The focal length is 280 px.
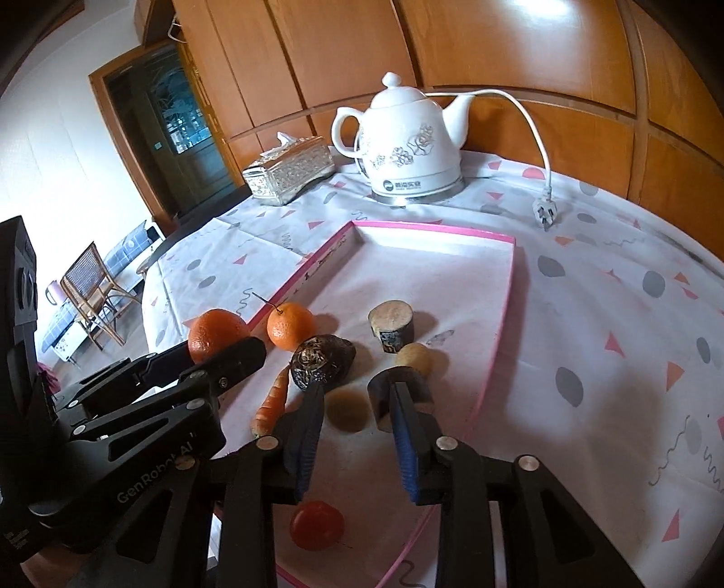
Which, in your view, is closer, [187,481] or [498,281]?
[187,481]

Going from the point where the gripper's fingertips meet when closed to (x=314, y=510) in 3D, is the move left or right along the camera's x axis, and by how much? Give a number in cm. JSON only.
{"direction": "left", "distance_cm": 2.3}

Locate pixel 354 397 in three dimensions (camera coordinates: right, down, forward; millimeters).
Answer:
(-1, 55, 183)

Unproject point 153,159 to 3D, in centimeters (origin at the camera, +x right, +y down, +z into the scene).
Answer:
(-285.8, -220.8, 269.8)

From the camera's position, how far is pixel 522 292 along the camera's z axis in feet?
0.69

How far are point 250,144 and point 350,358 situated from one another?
1.14m

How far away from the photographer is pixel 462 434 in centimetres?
14.9

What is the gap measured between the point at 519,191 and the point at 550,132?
0.12 metres

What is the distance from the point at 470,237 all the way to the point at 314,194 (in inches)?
14.15

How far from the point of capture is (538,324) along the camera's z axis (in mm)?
184

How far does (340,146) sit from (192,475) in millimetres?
478

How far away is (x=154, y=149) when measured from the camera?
2.65m

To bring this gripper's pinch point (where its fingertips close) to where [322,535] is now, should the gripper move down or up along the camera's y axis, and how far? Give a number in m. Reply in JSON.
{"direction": "down", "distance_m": 0.076}

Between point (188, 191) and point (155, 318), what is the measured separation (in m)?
4.04

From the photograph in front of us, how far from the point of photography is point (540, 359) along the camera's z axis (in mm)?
165

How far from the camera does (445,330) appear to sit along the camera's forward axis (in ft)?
0.68

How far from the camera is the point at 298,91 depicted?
22.24 inches

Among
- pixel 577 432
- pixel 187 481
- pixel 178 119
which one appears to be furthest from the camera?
pixel 178 119

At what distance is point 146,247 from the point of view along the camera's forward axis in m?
1.62

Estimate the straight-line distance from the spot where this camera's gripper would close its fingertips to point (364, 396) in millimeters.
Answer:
58

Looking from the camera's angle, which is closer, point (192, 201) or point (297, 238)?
point (297, 238)

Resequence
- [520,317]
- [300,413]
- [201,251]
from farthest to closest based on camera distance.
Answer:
[201,251] > [520,317] > [300,413]

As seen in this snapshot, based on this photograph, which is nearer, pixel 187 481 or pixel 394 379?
pixel 187 481

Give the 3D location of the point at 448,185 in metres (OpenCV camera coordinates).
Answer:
(0.133, -0.188, 0.355)

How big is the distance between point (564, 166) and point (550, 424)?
0.39 m

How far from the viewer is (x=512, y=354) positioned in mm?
175

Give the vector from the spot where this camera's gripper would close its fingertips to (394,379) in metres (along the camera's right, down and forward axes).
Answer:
(0.020, -0.002, 0.019)
